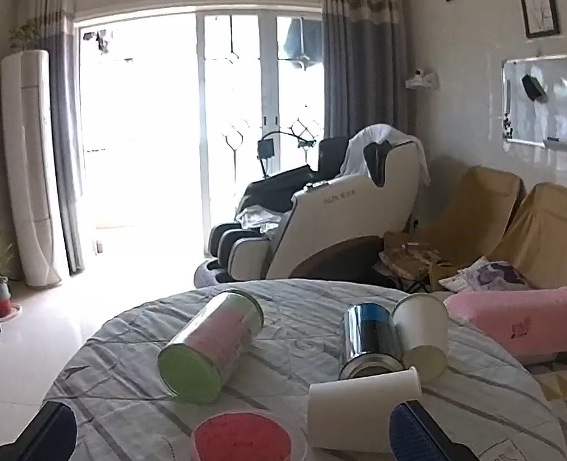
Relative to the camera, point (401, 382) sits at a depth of 25.8 centimeters.
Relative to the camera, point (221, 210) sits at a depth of 303.7 centimeters.
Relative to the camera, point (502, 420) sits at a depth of 29.4 centimeters.
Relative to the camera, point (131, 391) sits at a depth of 32.8 centimeters.
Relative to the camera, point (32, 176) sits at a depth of 217.7 centimeters.
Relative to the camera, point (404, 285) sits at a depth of 195.0 centimeters.
